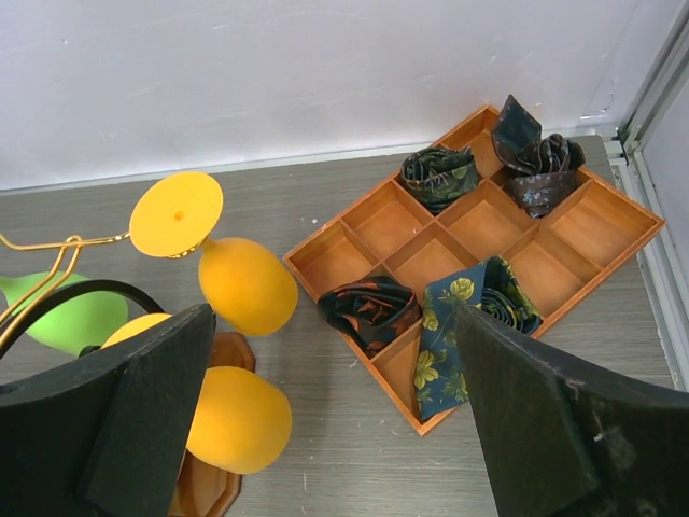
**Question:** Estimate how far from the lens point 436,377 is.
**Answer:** about 0.433 m

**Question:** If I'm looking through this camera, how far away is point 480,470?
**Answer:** about 0.423 m

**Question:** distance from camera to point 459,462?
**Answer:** about 0.430 m

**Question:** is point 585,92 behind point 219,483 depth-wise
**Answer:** yes

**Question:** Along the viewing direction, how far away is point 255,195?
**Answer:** about 0.642 m

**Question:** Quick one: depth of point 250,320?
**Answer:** about 0.402 m

